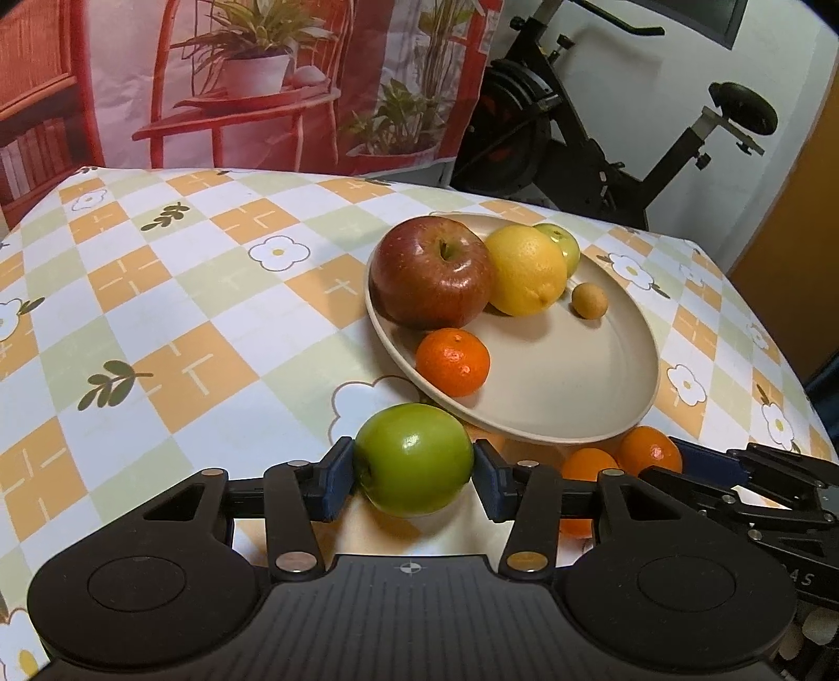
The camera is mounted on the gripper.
With respect to the exercise bike seen at (570,166), does the mandarin seen at (454,362) appear down or up in the frame?
=> down
If the small tan fruit seen at (590,300) is the reference, is the exercise bike seen at (570,166) closer to the camera or farther away?
=> farther
Could you check if the mandarin seen at (454,362) is to the left or right of the small tan fruit seen at (590,300) in this image?
=> left
To get the small tan fruit seen at (590,300) over to the larger green apple seen at (415,459), would it have to go right or left in the image?
=> left
